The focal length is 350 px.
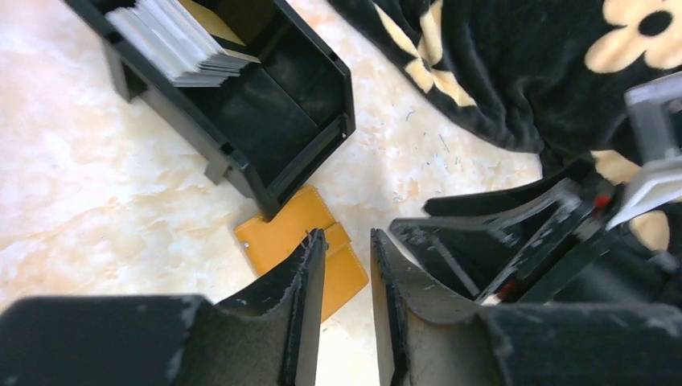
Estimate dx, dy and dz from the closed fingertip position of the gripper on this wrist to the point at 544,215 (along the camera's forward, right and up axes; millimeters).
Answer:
(29, 102, 8)

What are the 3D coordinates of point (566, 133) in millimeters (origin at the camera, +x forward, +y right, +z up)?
(419, 267, 73)

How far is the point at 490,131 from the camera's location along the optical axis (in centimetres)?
42.7

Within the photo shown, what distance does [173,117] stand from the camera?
266 millimetres

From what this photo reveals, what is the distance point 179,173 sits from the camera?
27.4 cm

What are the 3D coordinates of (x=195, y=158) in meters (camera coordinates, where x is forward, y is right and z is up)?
(0.282, -0.123, 0.028)

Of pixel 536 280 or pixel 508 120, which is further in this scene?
pixel 508 120

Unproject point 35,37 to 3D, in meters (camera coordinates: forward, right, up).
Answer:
(0.250, -0.226, 0.113)

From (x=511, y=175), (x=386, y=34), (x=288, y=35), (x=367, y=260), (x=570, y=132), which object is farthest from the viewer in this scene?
(x=511, y=175)

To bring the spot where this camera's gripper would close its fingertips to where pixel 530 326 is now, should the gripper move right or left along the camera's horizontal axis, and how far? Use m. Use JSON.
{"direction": "right", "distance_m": 0.017}

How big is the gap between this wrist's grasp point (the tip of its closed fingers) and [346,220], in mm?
183

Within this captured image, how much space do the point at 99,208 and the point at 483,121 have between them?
398mm

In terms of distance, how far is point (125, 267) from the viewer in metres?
0.25

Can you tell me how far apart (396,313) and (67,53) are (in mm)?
313

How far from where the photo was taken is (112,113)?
26.2 cm

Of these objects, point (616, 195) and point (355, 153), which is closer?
point (616, 195)

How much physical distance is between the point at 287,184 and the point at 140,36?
135 millimetres

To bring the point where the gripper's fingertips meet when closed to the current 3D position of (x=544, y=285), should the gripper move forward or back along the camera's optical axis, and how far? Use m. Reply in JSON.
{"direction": "forward", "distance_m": 0.033}

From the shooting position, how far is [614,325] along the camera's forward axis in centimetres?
3.1

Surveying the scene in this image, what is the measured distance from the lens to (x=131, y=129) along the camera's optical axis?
265mm

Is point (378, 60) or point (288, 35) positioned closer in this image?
point (288, 35)

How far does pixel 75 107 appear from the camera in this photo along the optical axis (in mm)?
252

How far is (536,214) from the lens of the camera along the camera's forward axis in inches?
7.06

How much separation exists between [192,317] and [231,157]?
0.647ft

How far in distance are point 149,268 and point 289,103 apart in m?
0.18

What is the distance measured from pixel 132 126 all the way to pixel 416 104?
0.29 metres

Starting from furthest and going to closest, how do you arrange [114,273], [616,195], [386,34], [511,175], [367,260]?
[511,175] > [386,34] > [367,260] > [114,273] > [616,195]
